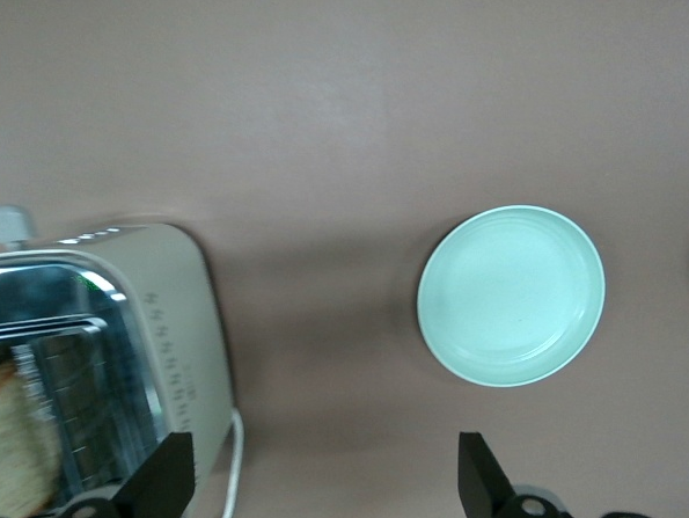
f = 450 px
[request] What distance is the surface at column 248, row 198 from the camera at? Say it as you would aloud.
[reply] forty-six centimetres
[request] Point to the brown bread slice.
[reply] column 13, row 446
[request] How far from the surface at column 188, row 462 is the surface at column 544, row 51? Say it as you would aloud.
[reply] forty-seven centimetres
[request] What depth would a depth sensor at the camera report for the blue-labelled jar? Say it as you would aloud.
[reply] not found
